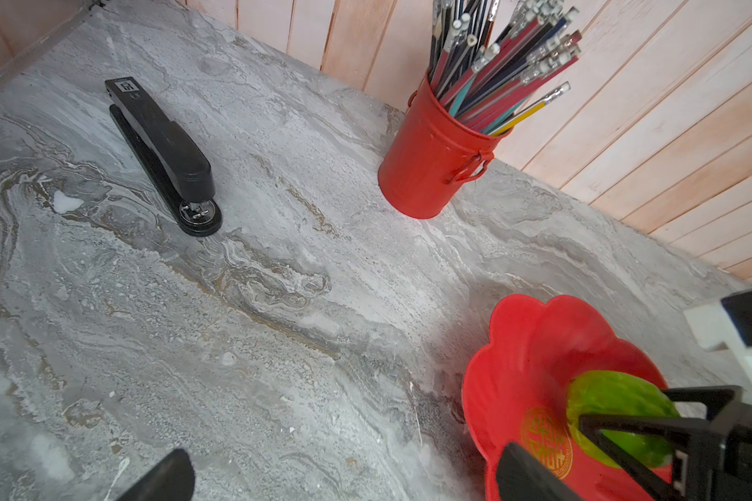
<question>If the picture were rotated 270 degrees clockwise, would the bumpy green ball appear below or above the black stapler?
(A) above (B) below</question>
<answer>A</answer>
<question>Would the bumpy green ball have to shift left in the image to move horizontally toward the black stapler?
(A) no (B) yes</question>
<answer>B</answer>
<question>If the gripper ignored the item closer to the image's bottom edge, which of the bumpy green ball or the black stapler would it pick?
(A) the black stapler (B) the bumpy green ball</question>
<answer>A</answer>
